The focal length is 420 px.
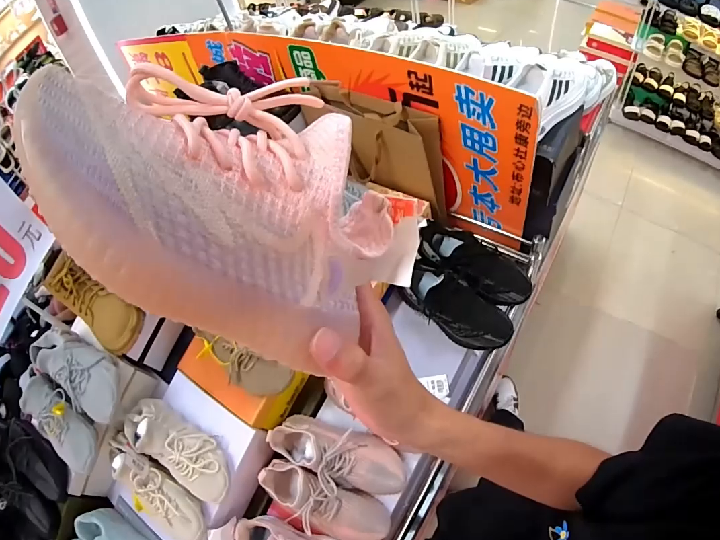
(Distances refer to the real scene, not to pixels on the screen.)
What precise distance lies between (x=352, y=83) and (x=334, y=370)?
0.624 meters

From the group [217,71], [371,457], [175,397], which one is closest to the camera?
[371,457]

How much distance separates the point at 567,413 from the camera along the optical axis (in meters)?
1.280

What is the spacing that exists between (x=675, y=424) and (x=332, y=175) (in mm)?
367

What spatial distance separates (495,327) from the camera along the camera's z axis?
693 millimetres

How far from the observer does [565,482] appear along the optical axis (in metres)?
0.304

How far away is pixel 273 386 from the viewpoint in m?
0.642

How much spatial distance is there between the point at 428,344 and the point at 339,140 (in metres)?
0.622

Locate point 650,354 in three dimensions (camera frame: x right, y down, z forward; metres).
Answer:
(1.177, 0.348, 1.374)

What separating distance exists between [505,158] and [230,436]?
0.650 m

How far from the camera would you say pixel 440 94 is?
601mm

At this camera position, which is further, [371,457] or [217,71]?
[217,71]

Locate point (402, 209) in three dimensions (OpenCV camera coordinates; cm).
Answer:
(2.3, -3.4, 23.4)

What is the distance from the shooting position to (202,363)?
0.674 metres

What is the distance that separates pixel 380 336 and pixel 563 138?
0.556 metres

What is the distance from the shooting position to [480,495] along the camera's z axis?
53.7 cm

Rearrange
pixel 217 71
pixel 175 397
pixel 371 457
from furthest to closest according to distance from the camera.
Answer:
pixel 217 71, pixel 175 397, pixel 371 457

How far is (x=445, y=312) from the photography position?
71.8 centimetres

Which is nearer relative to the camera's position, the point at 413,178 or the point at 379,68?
the point at 379,68

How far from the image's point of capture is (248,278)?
0.593 ft

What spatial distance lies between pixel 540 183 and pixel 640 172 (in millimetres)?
1757

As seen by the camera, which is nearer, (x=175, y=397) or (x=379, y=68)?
(x=379, y=68)

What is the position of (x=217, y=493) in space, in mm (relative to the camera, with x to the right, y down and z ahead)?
(-245, 333, 557)
